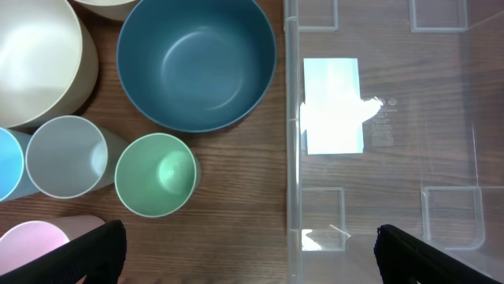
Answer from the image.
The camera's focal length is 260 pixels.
Measured from the fingertips, the green cup seen at x=158, y=170 is 24.7 centimeters away.
Getting the fingertips onto the pink cup seen at x=35, y=237 requires moving 22.2 centimeters left, 12.8 centimeters down and 11.9 centimeters forward.
The remaining forward travel before the fingers are even with the blue bowl seen at x=197, y=44 is 28.4 centimeters.
In the gripper's camera frame, the direction toward the blue bowl seen at x=197, y=44 is up.
Straight-line range from the fingertips to the light blue cup seen at x=18, y=188: 26.1 centimeters.
